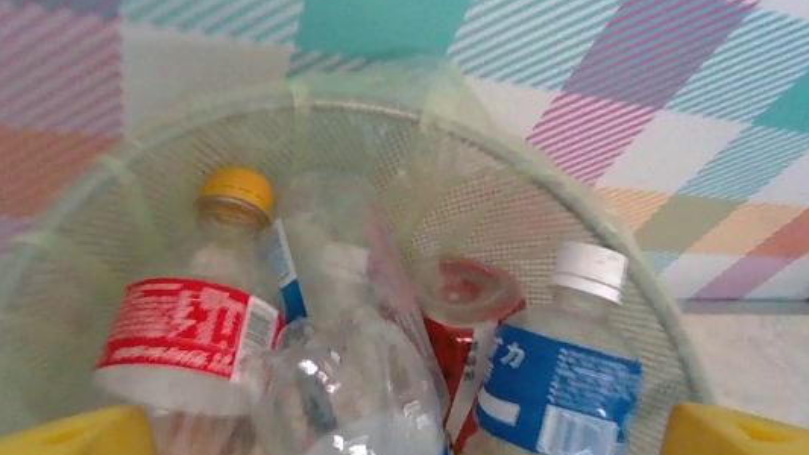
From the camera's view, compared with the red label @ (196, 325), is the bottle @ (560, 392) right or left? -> Right
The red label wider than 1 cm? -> Yep
